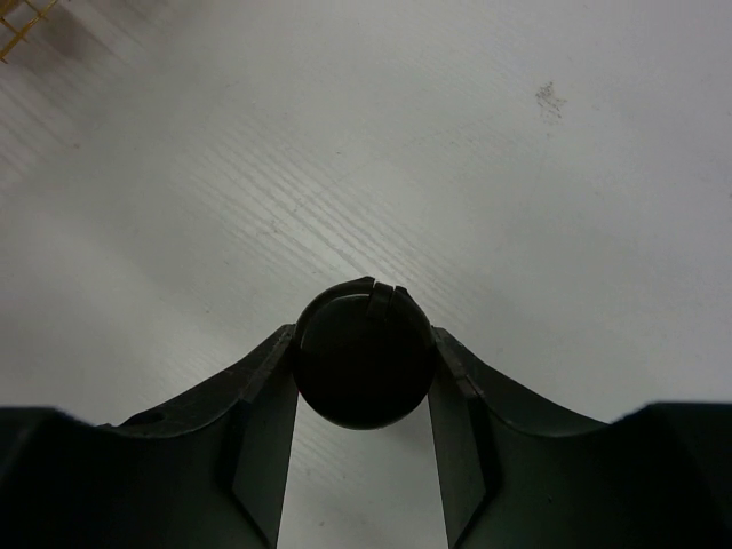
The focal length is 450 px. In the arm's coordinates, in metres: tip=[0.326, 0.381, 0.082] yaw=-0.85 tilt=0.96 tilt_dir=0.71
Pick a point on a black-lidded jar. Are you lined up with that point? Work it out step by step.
Black-lidded jar: at (365, 378)
Where the gripper would land if it went straight down: (362, 335)
Gap right in the picture ≈ 0.001 m
Gap up in the picture ≈ -0.011 m
Picture right, in the arm's axes = (cos(yaw), sin(yaw)) = (cos(-0.85), sin(-0.85)) = (0.660, -0.751)
Picture up, in the arm's axes = (-sin(yaw), cos(yaw)) = (0.751, 0.660)
Move = gap right × picture right + gap up × picture up = 0.001 × (0.660, -0.751) + (-0.011) × (0.751, 0.660) = (-0.008, -0.008) m
Target = tip + move = (0.326, 0.381) + (-0.008, -0.008) = (0.318, 0.373) m
Length of the move = √((-0.008)² + (-0.008)²) = 0.011 m
Lined up (within 0.02 m)? 0.011 < 0.02, so yes
